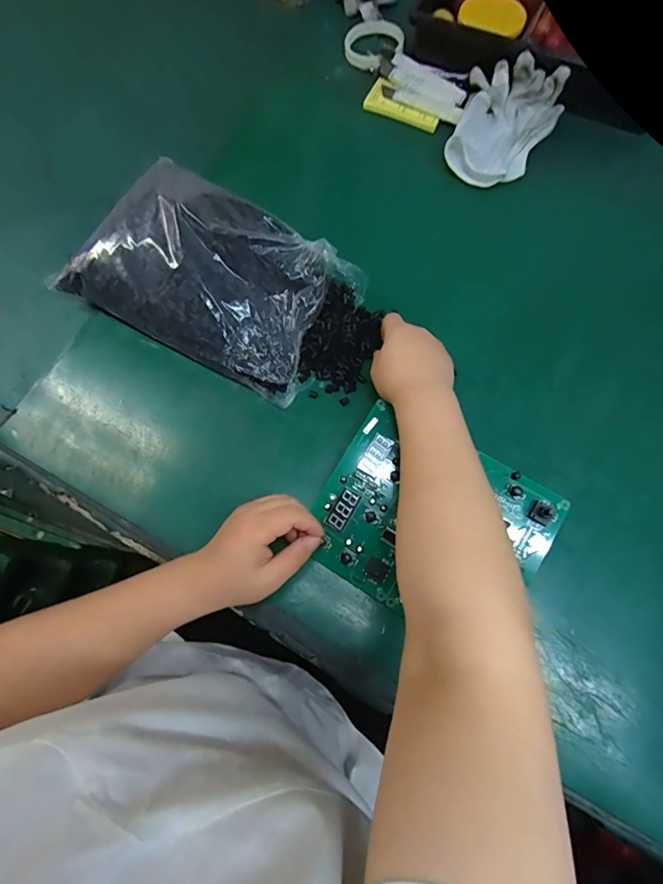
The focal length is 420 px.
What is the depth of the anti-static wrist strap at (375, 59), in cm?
61.6
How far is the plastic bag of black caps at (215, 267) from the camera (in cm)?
45.8
